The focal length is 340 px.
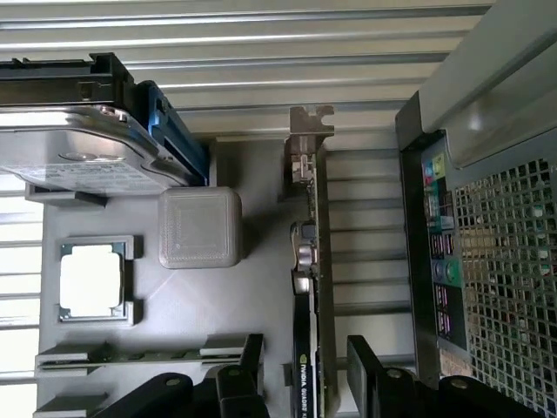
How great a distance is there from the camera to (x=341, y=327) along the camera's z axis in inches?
10.19

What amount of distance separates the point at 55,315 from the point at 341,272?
0.693ft

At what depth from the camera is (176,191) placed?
123 mm

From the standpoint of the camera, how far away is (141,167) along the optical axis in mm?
177

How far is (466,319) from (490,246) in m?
0.053

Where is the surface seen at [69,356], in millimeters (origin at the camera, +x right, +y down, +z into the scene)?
(-139, 95, 225)

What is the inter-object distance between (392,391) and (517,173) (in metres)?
0.122

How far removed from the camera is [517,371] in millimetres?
162

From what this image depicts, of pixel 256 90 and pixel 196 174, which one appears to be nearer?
pixel 196 174

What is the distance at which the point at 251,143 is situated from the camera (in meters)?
0.268

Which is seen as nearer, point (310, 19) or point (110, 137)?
point (110, 137)

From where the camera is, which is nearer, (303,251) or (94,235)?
(303,251)

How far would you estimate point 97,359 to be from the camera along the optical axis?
0.232m

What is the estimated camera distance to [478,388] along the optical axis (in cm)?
9.0

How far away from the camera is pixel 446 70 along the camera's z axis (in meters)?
0.186

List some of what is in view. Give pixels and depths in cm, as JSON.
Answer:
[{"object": "gpu", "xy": [313, 262], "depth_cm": 18.1}]

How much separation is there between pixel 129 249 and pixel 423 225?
21.4 centimetres

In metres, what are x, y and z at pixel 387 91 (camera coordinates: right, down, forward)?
(0.090, -0.099, 0.278)
